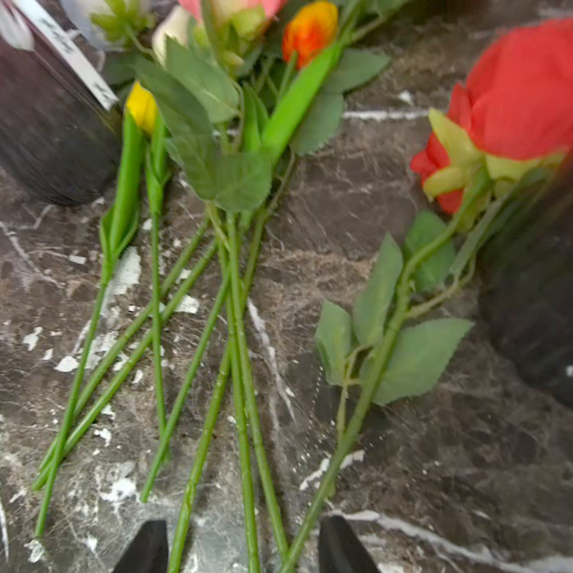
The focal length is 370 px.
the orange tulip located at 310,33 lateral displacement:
Right 4.9 centimeters.
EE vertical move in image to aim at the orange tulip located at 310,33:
Up.
